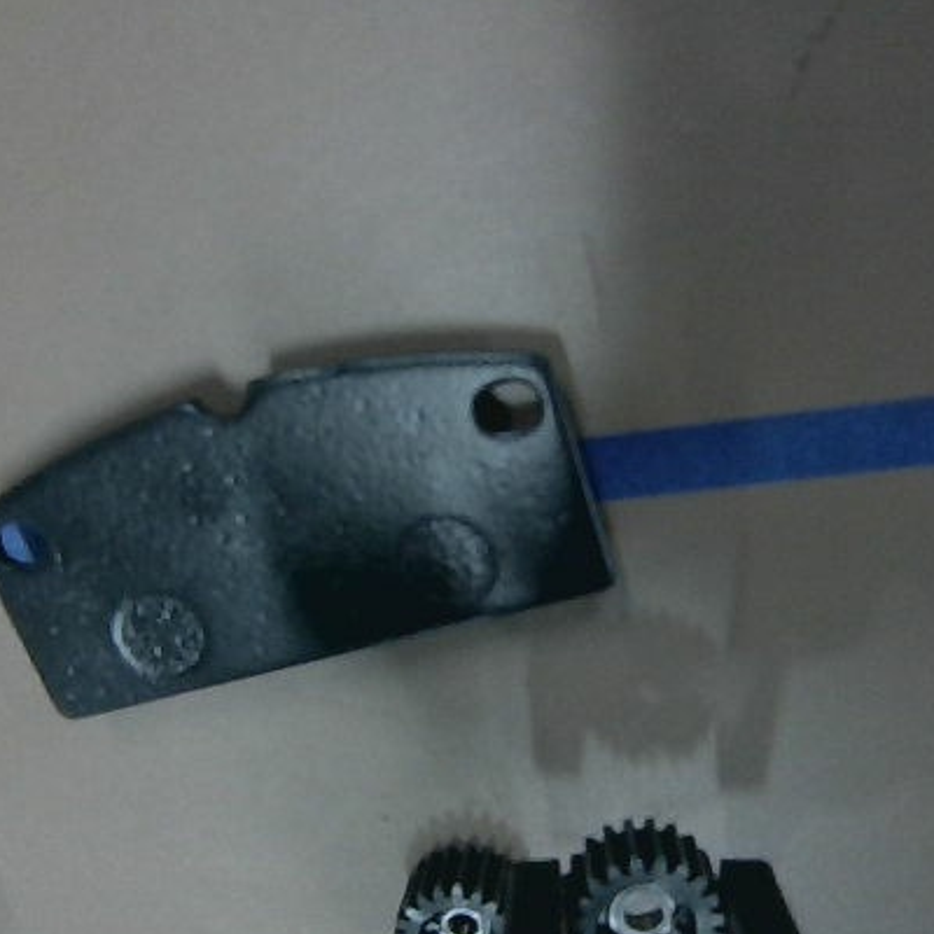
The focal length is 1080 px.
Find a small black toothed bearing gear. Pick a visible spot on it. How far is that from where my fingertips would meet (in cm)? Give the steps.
Where the fingertips would meet: at (638, 927), depth ≈ 16.0 cm
Small black toothed bearing gear: at (645, 921), depth ≈ 15.3 cm
Forward = object depth - fingertip depth = 15.3 - 16.0 = -0.7 cm
Right of the fingertips ≈ 0.0 cm
Down from the fingertips ≈ -0.3 cm
Total distance = √(forward² + right² + down²) = √((-0.7)² + 0.0² + (-0.3)²) = 0.8 cm
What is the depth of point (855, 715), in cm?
16.6
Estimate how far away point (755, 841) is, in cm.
17.6
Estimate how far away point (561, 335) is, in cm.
14.8
